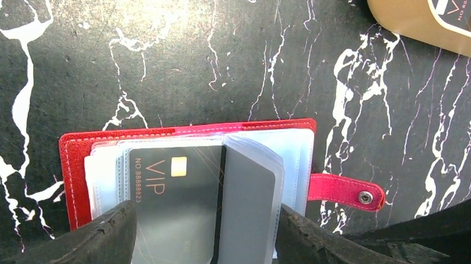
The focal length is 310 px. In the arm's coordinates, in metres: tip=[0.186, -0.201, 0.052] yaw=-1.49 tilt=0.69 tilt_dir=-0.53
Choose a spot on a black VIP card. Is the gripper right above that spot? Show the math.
Black VIP card: pixel (177, 173)
Spot straight below the gripper: (183, 190)
Offset right in the picture: about -0.003 m
Offset up in the picture: about 0.010 m
Picture right, in the arm's axes = (cos(yaw), sin(yaw)) = (cos(-1.49), sin(-1.49)) = (0.081, -0.997)
Picture up, in the arm's axes = (-sin(yaw), cos(yaw)) = (0.997, 0.081)
Move = offset right * picture right + offset up * picture up = -0.003 * (0.081, -0.997) + 0.010 * (0.997, 0.081) = (0.010, 0.004) m
Target = tip + move = (0.186, -0.201) + (0.010, 0.004) = (0.196, -0.197) m
Distance to move = sqrt(0.010^2 + 0.004^2) = 0.011 m
Lined up (within 0.02 m)? 0.011 < 0.02, so yes
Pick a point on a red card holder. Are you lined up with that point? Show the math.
Red card holder: pixel (77, 142)
Spot straight below the gripper: (183, 190)
Offset right in the picture: about -0.051 m
Offset up in the picture: about 0.030 m
Picture right, in the arm's axes = (cos(yaw), sin(yaw)) = (cos(-1.49), sin(-1.49)) = (0.081, -0.997)
Picture up, in the arm's axes = (-sin(yaw), cos(yaw)) = (0.997, 0.081)
Move = offset right * picture right + offset up * picture up = -0.051 * (0.081, -0.997) + 0.030 * (0.997, 0.081) = (0.026, 0.053) m
Target = tip + move = (0.186, -0.201) + (0.026, 0.053) = (0.212, -0.148) m
Distance to move = sqrt(0.026^2 + 0.053^2) = 0.059 m
Lined up (within 0.02 m)? 0.059 >= 0.02, so no
